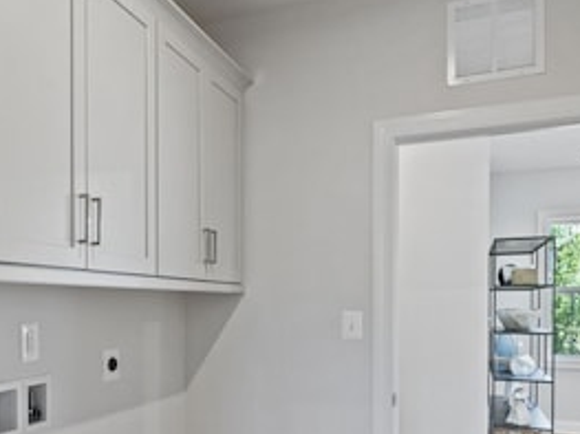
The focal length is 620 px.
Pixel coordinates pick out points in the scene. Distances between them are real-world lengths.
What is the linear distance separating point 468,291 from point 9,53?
311cm

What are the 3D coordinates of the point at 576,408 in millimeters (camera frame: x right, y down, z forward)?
(2721, 1893, 6330)

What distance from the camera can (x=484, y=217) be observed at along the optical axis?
13.1 ft

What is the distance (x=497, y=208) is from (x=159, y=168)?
17.1 ft

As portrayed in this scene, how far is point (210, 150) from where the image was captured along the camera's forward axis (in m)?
2.55

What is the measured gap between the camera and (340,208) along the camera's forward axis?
2.75 m

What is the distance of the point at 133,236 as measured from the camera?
6.22 ft

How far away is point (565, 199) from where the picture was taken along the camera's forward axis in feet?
21.3

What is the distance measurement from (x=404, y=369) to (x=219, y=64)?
2254mm

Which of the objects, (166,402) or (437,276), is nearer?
(166,402)

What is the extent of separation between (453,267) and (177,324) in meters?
1.88

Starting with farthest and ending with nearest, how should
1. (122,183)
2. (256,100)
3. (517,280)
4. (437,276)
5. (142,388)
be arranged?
(517,280), (437,276), (256,100), (142,388), (122,183)

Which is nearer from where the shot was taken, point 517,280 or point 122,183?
point 122,183

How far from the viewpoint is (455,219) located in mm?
4001

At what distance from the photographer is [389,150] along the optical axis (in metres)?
2.73

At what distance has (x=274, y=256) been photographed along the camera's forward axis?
281 cm

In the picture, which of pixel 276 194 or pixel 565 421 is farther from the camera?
pixel 565 421

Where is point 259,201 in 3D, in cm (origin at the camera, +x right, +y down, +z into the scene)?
(-15, -6, 285)

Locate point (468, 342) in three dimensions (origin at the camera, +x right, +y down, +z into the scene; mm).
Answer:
(1029, 763, 3827)

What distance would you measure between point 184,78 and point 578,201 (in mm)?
5108

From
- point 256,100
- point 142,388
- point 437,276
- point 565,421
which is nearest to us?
point 142,388

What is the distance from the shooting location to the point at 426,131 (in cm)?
269

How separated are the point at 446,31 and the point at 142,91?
1310mm
